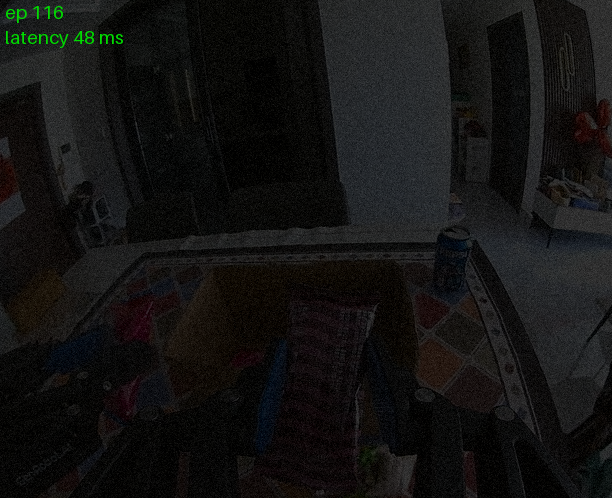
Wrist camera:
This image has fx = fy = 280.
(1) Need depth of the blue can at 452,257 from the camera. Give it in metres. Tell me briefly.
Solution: Depth: 0.41 m.
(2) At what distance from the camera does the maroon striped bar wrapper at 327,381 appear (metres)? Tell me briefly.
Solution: About 0.11 m.
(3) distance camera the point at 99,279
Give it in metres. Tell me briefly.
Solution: Approximately 0.72 m.
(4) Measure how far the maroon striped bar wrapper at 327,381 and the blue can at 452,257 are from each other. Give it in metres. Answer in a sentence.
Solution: The distance is about 0.38 m.
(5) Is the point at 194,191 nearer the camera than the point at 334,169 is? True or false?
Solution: False
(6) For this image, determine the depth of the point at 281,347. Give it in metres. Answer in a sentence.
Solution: It's about 0.11 m away.
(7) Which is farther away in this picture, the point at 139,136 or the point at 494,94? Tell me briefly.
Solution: the point at 494,94
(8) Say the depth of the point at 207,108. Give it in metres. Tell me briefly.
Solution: Looks like 1.43 m.
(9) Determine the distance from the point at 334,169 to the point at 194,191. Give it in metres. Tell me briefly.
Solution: Approximately 0.99 m.
